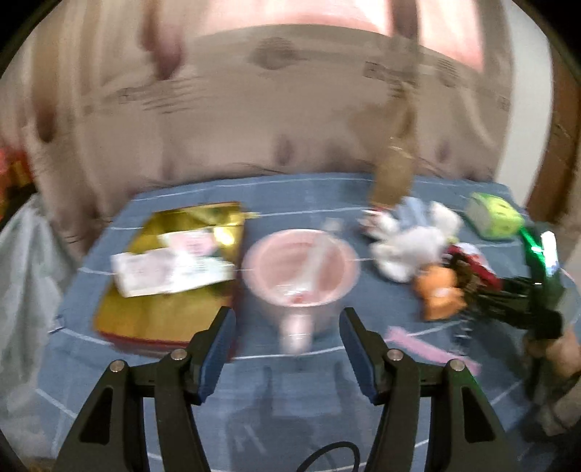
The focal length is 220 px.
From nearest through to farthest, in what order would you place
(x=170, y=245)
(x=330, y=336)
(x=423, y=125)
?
(x=330, y=336) < (x=170, y=245) < (x=423, y=125)

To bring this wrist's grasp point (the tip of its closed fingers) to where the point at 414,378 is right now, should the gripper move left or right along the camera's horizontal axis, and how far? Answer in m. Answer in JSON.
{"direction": "right", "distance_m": 0.044}

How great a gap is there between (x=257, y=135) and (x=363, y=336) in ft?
1.586

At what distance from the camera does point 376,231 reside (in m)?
0.309

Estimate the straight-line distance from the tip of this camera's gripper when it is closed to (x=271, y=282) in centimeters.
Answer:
10.5

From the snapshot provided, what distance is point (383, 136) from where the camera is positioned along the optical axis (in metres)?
0.453

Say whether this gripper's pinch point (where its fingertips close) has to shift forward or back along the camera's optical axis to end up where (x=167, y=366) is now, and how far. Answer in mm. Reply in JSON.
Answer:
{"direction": "back", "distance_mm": 66}

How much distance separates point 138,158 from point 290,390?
60.1cm

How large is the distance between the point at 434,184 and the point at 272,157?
433 mm

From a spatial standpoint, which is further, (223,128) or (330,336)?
(223,128)

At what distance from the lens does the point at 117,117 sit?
1.162ft

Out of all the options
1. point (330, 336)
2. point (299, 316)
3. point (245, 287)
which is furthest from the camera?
point (245, 287)

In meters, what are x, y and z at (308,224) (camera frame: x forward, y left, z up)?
(0.373, -0.036, 0.044)

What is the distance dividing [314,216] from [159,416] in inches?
14.71

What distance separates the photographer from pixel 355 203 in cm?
41.6

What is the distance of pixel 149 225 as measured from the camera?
12.85 inches

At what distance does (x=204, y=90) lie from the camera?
1.184 feet

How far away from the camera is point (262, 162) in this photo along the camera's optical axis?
503 mm

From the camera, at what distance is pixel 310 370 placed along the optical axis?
19.9 centimetres

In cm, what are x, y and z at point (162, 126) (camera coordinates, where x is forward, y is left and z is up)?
(40.2, 29.1, 28.8)

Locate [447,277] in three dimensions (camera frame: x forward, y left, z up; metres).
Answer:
(0.219, -0.194, -0.034)

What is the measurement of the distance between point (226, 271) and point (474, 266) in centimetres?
31.3

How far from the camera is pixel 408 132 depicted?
0.288m

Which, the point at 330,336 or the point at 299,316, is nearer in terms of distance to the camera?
the point at 299,316

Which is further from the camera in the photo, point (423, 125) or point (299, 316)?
point (423, 125)

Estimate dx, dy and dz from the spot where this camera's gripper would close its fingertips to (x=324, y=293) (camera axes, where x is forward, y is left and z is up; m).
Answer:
(0.106, -0.040, -0.012)

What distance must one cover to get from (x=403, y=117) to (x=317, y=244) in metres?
0.266
